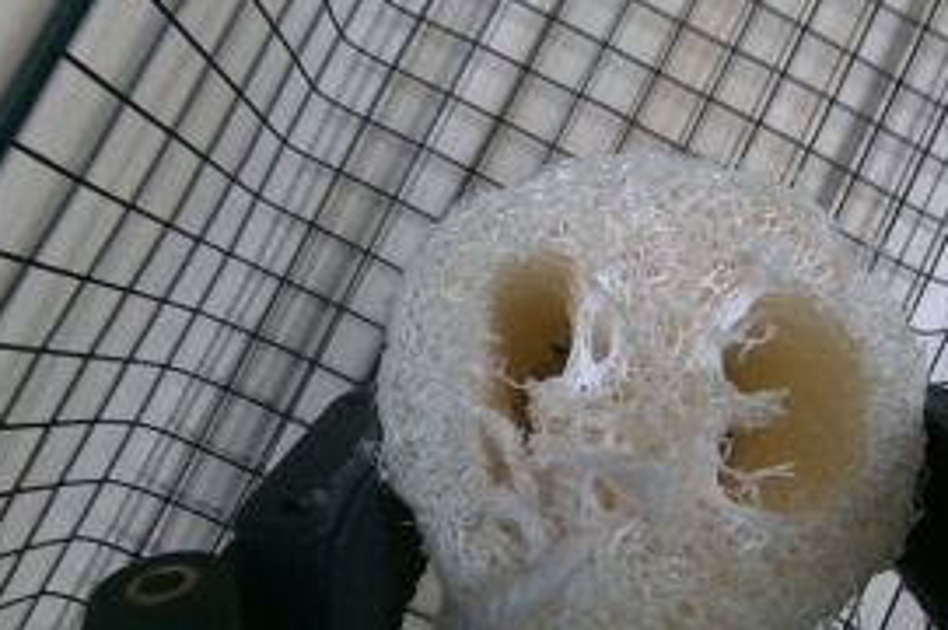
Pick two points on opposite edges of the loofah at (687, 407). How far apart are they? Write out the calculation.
Actual size ≈ 5.8 cm
Edges: (406, 498), (912, 336)
Size in the image = √((912 − 406)² + (498 − 336)²) = 531 px
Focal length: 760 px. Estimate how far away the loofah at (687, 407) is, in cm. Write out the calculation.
Depth = focal length × actual size / size in the image = 760 × 5.8 / 531 = 8.3 cm
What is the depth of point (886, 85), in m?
0.177
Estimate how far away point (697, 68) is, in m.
0.173
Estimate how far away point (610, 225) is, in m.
0.081
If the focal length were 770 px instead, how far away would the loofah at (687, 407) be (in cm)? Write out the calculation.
Depth = focal length × actual size / size in the image = 770 × 5.8 / 531 = 8.4 cm
